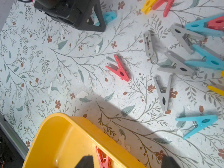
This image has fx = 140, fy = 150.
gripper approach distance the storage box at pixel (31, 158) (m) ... 0.113
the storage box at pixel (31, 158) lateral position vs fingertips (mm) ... left 176
